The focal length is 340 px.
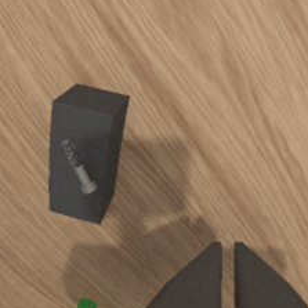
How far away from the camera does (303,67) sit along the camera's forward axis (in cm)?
18.8

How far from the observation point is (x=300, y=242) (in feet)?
0.816

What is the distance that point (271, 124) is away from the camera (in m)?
0.210

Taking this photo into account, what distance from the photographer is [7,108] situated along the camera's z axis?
239 millimetres

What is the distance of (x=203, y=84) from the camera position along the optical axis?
0.677 ft

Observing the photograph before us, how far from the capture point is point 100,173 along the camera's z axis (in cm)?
20.3

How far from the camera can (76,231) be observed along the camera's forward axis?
0.281 metres

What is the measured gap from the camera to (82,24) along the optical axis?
202 millimetres
